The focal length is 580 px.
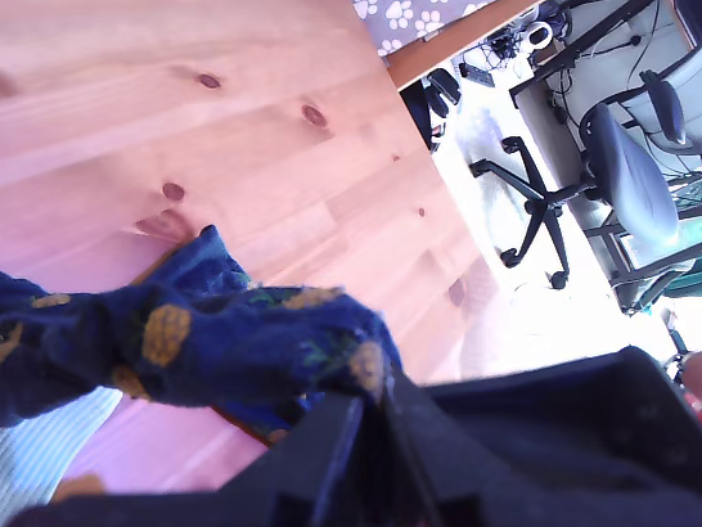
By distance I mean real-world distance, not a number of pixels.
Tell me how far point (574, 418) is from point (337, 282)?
319 mm

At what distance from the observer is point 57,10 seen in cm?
37.3

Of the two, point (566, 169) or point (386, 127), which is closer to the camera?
point (386, 127)

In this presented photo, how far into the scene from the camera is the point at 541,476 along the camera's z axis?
0.457ft

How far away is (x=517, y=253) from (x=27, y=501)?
2.213 m

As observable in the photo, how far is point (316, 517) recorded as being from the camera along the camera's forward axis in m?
0.076

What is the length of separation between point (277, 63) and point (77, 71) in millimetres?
186

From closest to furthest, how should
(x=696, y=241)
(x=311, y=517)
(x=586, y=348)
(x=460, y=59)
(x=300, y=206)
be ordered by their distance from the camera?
(x=311, y=517) < (x=300, y=206) < (x=460, y=59) < (x=586, y=348) < (x=696, y=241)

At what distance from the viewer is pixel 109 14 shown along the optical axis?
402 mm

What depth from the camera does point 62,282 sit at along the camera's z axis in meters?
0.325

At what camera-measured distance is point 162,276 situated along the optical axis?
0.358 meters

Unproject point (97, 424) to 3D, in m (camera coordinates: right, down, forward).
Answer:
(-0.134, 0.085, 0.311)

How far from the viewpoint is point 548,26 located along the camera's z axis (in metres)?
2.014

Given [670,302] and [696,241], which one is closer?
[696,241]

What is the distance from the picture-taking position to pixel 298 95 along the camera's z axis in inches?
20.40

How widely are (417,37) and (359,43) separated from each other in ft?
0.281

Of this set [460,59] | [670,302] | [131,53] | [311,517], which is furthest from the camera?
[670,302]

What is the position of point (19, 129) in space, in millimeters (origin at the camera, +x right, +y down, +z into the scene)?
(-189, -77, 333)

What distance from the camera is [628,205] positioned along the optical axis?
6.792 feet

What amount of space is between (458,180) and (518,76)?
446mm

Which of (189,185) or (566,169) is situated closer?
(189,185)

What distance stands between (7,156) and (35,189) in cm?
2.3

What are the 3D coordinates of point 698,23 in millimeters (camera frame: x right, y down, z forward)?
(1584, -1093, 2633)
